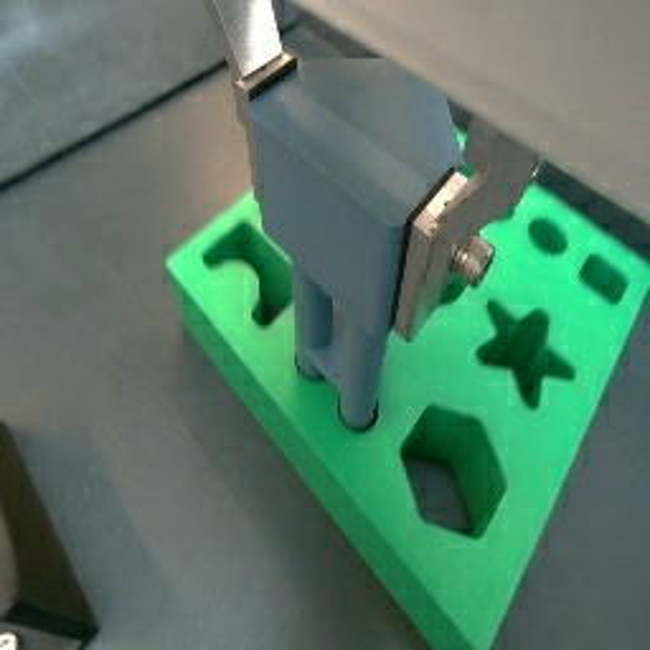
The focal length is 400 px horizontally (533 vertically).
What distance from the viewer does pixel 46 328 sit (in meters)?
0.282

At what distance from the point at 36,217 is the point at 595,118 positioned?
1.280 feet

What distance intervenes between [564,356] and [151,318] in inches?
10.80

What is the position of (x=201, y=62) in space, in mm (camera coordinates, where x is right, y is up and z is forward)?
(-126, 214, 428)

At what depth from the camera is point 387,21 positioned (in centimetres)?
7.7

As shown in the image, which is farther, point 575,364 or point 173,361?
point 173,361

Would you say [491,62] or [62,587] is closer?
[491,62]

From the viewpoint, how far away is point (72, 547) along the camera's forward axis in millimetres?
220

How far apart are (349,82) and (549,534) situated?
0.225 meters

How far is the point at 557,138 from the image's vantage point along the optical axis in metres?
0.066

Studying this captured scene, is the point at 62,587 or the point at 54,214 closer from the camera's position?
the point at 62,587

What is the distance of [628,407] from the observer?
276 millimetres

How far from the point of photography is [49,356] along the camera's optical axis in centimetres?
27.2

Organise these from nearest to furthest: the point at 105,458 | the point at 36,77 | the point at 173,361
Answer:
the point at 105,458 → the point at 173,361 → the point at 36,77

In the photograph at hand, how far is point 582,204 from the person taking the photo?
13.50 inches

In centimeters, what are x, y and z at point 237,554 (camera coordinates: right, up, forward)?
(-4.5, -9.7, 22.2)

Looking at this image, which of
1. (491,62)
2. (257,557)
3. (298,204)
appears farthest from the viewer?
(257,557)

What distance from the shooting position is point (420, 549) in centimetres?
18.0

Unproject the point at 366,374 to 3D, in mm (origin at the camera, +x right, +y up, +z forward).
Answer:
(21, -16, 170)

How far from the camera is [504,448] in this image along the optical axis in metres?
0.204

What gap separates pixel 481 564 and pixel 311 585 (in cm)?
9.1

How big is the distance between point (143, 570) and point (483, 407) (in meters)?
0.198

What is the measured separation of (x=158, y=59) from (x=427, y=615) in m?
0.435
